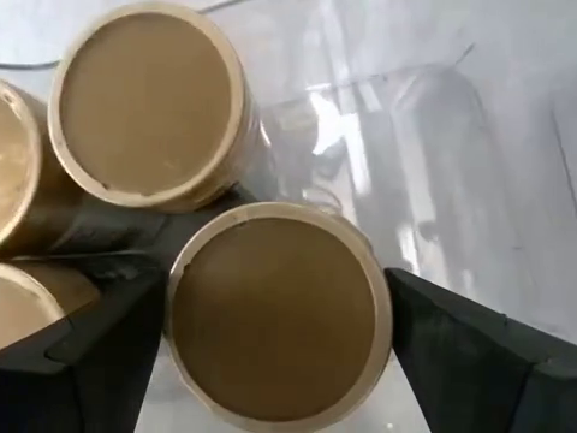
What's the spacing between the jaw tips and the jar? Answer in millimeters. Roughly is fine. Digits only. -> 16
